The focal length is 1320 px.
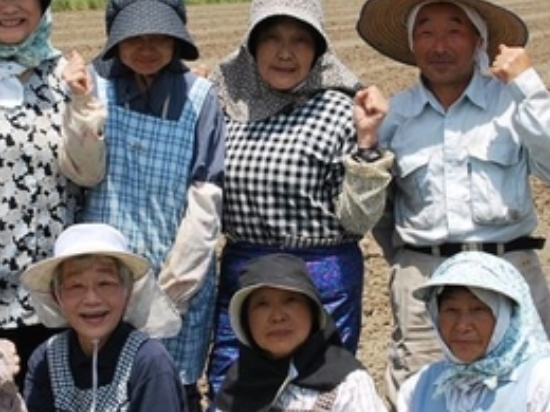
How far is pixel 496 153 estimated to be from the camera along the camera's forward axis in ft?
12.6

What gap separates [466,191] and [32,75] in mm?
1391

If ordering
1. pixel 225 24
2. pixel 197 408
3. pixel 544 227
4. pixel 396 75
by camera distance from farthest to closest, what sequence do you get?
pixel 225 24 → pixel 396 75 → pixel 544 227 → pixel 197 408

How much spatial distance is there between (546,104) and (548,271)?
473cm

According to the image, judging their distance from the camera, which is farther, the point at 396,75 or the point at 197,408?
the point at 396,75

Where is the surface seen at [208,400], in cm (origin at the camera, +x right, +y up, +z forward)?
(-23, -68, 458)

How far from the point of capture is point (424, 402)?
11.8ft

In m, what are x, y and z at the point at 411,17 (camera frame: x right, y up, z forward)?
(0.40, 0.55, 3.93)

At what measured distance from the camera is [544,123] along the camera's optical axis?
3735 millimetres

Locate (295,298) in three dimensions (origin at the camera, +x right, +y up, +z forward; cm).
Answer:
(5, -25, 357)

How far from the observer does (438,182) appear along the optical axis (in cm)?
390

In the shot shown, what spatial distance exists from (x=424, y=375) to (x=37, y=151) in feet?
4.50

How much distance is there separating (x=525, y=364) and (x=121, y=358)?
1.16 m

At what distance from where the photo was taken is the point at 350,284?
4105 mm

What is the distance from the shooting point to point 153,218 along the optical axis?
4096 millimetres

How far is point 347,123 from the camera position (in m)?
4.04

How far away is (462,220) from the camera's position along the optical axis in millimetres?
3878

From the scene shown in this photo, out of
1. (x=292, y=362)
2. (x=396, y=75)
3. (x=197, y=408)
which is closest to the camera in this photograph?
(x=292, y=362)

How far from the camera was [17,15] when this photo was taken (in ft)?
13.2

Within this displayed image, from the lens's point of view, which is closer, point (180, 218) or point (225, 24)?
point (180, 218)

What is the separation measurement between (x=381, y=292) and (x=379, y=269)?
22.8 inches

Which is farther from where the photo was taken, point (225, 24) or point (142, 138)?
point (225, 24)

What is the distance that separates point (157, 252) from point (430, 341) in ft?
2.90
